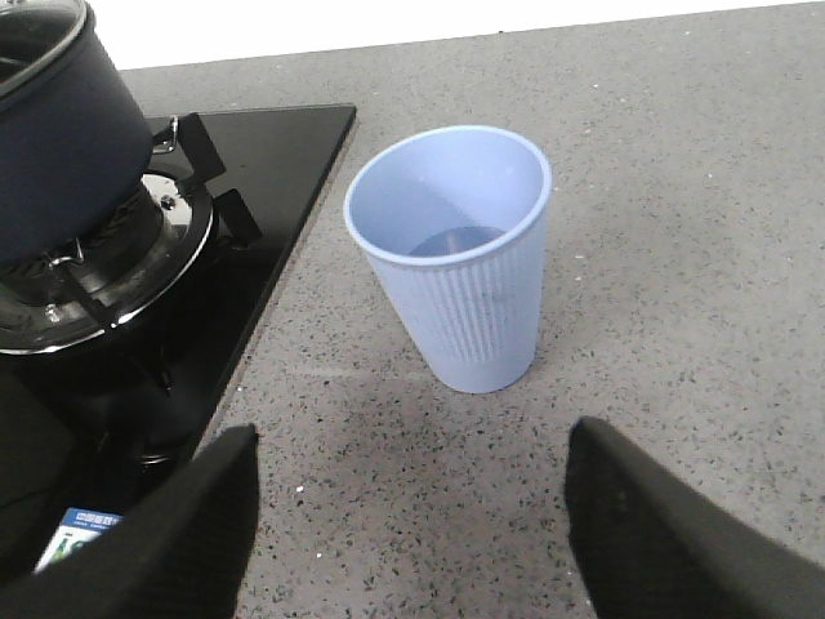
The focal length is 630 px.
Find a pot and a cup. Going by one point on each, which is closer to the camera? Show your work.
Pot: pixel (75, 136), depth ≈ 32.9 cm
Cup: pixel (445, 212), depth ≈ 29.1 cm
Compare the depths: 29.1 < 32.9
Answer: cup
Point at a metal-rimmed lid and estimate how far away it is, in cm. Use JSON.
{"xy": [32, 18], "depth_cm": 37.5}
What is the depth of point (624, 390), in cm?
29.2
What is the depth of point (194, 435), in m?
0.32
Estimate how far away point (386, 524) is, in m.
0.27
